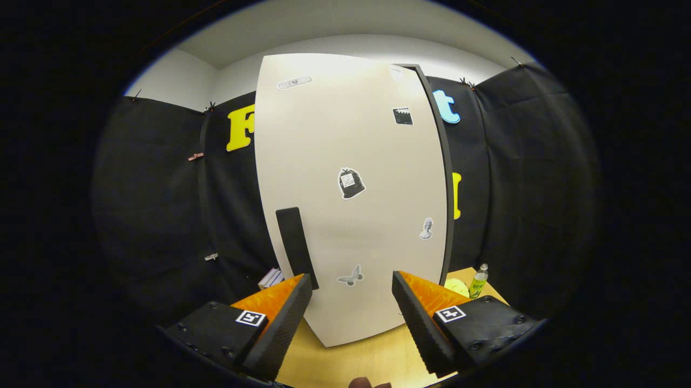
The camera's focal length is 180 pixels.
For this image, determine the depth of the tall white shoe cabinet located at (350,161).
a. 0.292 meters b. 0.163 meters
a
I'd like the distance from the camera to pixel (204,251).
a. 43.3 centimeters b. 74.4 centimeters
b
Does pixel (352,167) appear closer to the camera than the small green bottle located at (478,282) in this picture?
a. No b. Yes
b
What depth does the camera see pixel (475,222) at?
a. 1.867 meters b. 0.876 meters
b
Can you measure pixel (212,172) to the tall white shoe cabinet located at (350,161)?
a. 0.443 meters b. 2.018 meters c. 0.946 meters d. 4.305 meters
c
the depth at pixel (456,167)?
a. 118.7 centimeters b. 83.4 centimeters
b
